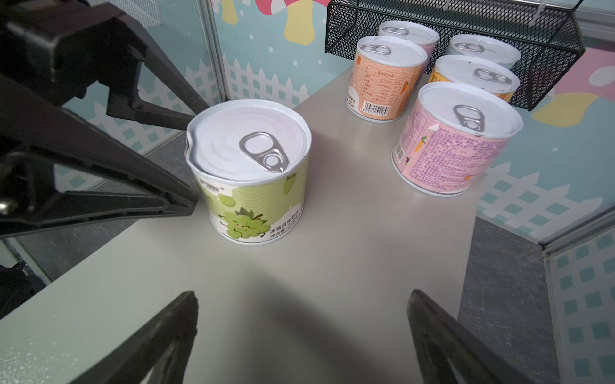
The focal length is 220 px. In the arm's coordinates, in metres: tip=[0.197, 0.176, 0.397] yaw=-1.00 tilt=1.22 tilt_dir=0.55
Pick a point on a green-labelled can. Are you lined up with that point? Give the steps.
Green-labelled can: pixel (253, 173)
Where the gripper would land if lowered straight down: (295, 327)
Offset right in the picture: about -0.026 m
Offset up in the picture: about 0.054 m
Picture right, in the arm's axes = (cos(yaw), sin(yaw)) = (cos(-1.00), sin(-1.00)) = (0.540, -0.841)
Picture up, in the arm's axes = (-sin(yaw), cos(yaw)) = (0.841, 0.540)
Move = offset right * picture right + offset up * picture up = -0.026 * (0.540, -0.841) + 0.054 * (0.841, 0.540) = (0.031, 0.051) m
Goal = tip + move = (0.197, 0.176) + (0.031, 0.051) = (0.228, 0.227) m
Distance to move = sqrt(0.031^2 + 0.051^2) = 0.060 m
Lined up (within 0.02 m)? 0.060 >= 0.02, so no
